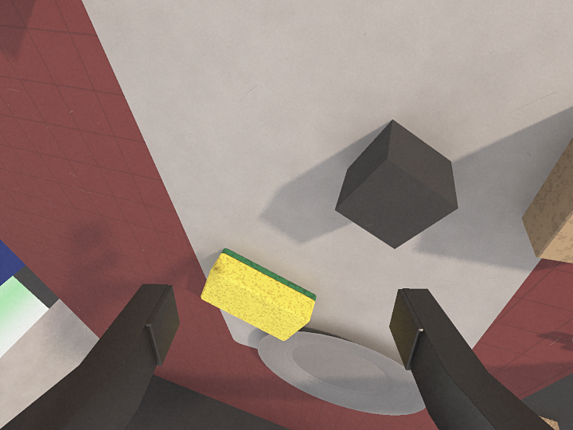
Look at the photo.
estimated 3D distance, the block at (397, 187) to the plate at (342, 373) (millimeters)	364
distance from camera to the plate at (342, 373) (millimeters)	418
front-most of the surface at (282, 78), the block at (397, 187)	block at (397, 187)
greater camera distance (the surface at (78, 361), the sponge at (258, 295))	surface at (78, 361)
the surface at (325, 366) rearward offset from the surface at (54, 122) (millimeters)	160
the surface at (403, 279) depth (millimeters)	254
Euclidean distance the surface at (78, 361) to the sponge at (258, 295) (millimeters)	1500
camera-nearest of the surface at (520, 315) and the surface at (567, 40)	surface at (567, 40)
